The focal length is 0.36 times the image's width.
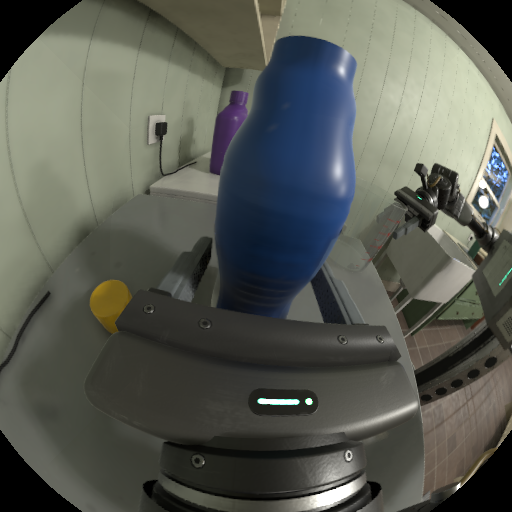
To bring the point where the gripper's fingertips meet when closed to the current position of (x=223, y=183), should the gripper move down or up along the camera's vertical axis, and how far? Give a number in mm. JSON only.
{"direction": "up", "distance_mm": 29}

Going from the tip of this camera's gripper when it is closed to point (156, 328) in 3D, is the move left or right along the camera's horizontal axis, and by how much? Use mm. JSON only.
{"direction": "left", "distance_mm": 37}

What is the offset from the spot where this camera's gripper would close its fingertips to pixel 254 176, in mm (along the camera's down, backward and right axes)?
(-27, 98, -7)

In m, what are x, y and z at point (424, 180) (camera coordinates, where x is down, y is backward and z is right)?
(-0.168, -0.269, 0.376)

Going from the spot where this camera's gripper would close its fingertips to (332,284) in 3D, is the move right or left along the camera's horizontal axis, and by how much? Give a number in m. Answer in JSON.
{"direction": "right", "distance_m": 0.046}

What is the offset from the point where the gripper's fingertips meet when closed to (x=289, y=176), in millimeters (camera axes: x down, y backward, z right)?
(-26, 101, 4)

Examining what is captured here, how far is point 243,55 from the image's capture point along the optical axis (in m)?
0.411

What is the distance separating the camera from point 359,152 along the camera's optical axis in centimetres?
87.6

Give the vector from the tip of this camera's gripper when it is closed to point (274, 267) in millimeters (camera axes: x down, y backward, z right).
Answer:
(3, 80, 1)

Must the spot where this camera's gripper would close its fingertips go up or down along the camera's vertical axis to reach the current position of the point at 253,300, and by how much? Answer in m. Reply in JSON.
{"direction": "down", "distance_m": 0.021}

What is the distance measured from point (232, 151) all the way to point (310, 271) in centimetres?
5.8

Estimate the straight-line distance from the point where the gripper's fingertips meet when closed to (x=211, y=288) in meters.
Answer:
0.104

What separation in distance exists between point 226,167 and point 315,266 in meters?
0.054

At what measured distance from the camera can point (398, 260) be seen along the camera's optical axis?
0.955 m

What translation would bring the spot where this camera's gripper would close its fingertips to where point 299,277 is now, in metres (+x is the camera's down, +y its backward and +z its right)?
(0.007, 0.075, 0.012)

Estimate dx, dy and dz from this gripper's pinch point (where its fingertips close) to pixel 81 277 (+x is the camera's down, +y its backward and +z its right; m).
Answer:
(0.029, -0.029, -0.255)

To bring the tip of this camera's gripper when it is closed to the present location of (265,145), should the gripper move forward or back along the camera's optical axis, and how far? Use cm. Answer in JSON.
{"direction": "back", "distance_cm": 10.1}

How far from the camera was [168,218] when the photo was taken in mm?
323

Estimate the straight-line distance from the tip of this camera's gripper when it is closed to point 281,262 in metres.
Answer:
0.082

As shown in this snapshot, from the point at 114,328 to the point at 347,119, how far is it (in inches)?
9.31
